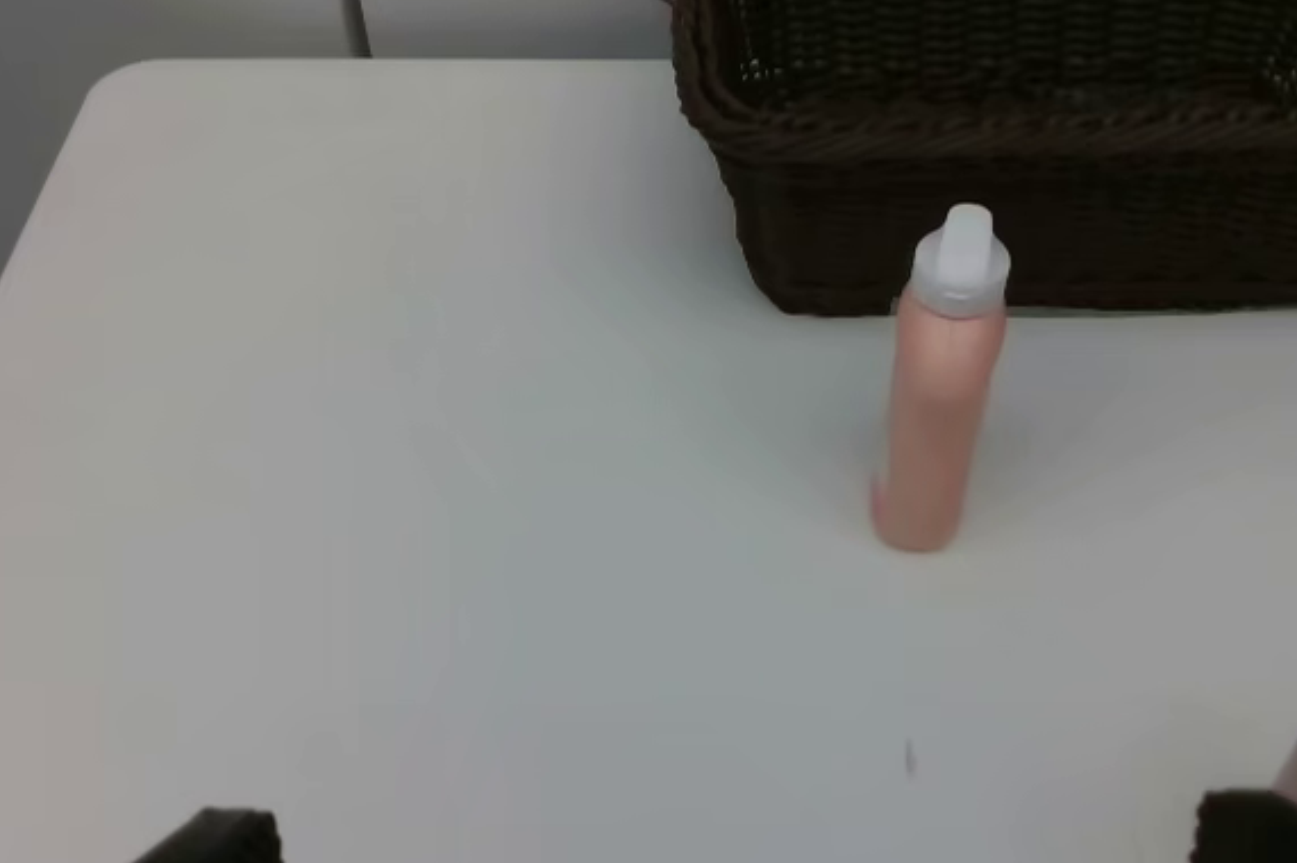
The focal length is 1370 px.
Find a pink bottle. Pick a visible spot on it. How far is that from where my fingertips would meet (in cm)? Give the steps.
Where the fingertips would meet: at (735, 843), depth: about 12.4 cm
Pink bottle: at (943, 384), depth: about 40.6 cm
Forward = object depth - fingertip depth = 40.6 - 12.4 = 28.2 cm
Right of the fingertips: about 6.9 cm
Down from the fingertips: about -6.6 cm
Distance = sqrt(forward^2 + right^2 + down^2) = sqrt(28.2^2 + 6.9^2 + (-6.6)^2) = 29.8 cm
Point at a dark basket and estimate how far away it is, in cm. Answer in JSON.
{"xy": [1050, 137], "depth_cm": 45.9}
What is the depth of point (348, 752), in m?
0.415
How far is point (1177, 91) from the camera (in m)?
0.620
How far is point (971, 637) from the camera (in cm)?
44.3
